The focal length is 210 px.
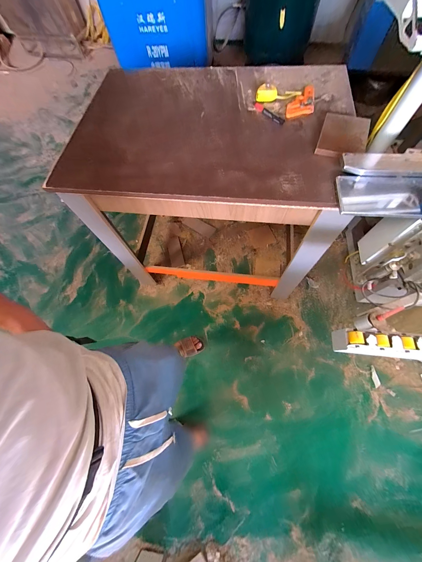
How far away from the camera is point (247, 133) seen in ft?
2.57

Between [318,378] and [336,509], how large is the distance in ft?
1.86

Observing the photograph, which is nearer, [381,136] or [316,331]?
[381,136]

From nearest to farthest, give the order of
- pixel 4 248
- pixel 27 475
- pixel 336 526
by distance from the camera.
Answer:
pixel 27 475 < pixel 336 526 < pixel 4 248

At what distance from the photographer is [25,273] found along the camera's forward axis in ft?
5.55

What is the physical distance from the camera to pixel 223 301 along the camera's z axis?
1462mm

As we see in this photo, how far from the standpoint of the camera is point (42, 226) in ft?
5.94

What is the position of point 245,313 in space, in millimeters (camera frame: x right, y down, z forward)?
(228, 217, 1426)

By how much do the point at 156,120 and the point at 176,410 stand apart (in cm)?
143.9

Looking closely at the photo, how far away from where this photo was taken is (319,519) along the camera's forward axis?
39.60 inches

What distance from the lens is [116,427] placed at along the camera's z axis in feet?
1.26

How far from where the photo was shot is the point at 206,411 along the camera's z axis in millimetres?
1222

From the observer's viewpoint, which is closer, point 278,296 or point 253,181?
point 253,181

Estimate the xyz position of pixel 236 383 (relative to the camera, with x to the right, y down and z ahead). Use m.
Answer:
(0.150, 0.600, 1.257)

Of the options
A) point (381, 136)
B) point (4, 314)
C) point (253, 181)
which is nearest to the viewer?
point (4, 314)

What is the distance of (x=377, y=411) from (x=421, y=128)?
1446 mm

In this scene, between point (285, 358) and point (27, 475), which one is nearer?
point (27, 475)

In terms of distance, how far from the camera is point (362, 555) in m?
0.96

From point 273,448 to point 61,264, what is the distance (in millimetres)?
1912

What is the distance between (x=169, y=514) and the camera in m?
1.06

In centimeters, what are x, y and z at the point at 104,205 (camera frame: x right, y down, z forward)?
(-39.2, -27.7, 78.8)

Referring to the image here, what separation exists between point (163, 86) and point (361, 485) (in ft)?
6.69

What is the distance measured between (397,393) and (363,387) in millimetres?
180
